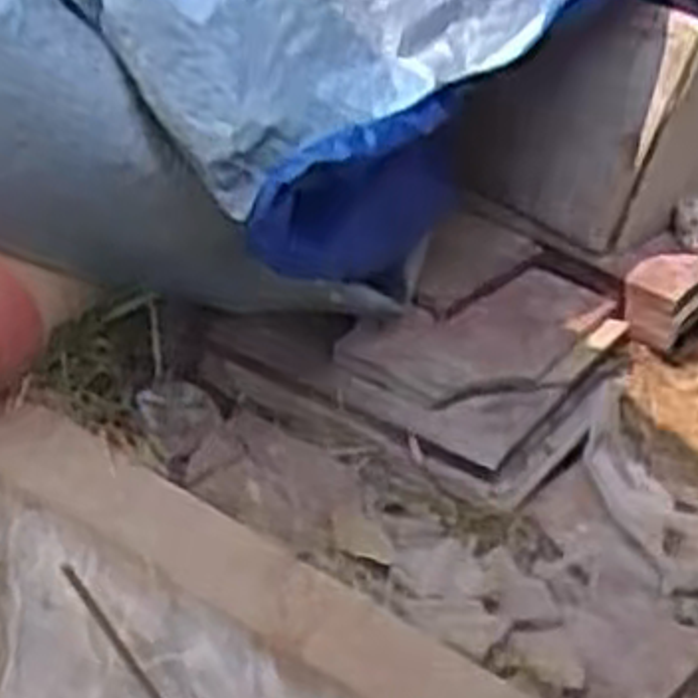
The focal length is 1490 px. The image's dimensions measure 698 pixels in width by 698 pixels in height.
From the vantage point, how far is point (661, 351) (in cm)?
192.5

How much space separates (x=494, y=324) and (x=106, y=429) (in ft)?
1.608

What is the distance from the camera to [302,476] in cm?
166.0

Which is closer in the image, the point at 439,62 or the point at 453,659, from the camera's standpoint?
the point at 453,659

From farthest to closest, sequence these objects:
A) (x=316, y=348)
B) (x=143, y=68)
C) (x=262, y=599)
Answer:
(x=316, y=348), (x=143, y=68), (x=262, y=599)

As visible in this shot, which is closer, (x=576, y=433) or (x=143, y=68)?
(x=143, y=68)

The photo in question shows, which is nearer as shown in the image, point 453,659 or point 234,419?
point 453,659

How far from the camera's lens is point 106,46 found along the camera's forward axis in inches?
60.35

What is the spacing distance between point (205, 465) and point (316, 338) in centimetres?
19.9

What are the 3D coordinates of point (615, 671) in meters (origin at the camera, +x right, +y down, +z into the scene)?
(0.262, 0.317, 1.462)

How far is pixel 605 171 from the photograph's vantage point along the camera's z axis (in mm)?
1793

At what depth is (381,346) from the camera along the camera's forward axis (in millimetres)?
1701

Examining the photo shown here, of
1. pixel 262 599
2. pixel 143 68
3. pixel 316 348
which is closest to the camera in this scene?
pixel 262 599

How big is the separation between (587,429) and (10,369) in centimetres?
67.3

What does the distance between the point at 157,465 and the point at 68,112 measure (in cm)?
36.7

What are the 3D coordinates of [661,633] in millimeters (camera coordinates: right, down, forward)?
(322, 294, 1542)

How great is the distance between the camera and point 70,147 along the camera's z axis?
146.0 centimetres

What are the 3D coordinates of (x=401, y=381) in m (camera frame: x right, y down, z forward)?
(0.059, 0.038, 1.704)

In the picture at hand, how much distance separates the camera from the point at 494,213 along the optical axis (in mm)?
1722

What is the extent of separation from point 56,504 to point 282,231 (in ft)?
1.153

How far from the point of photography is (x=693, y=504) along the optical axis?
173.5 centimetres

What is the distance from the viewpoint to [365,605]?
4.659ft

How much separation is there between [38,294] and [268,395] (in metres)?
0.308
